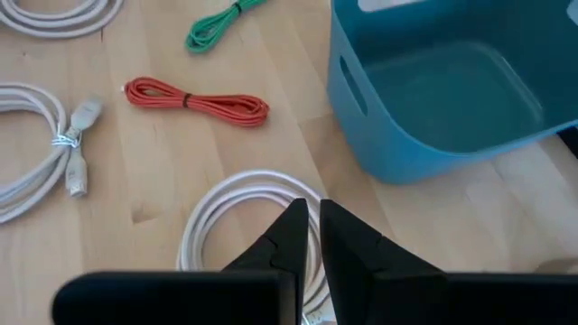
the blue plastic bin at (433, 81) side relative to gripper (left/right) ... Right
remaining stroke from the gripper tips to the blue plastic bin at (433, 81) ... 26.7 cm
